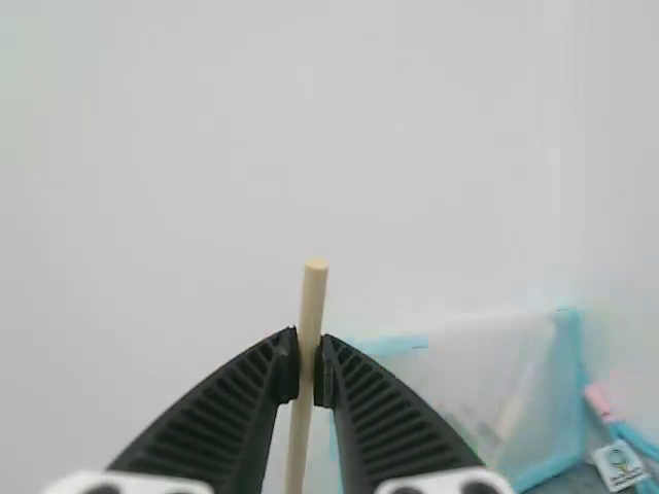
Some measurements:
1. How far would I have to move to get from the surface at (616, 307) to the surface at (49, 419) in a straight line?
roughly 38.3 centimetres
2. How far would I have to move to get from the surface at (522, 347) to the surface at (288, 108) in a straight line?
roughly 24.8 centimetres
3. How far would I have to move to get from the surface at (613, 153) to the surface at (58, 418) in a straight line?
roughly 41.2 centimetres
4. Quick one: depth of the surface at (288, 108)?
It's 29.8 centimetres away.
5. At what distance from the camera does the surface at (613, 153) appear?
Its depth is about 36.2 centimetres.
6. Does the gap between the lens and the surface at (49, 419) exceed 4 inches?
Yes.
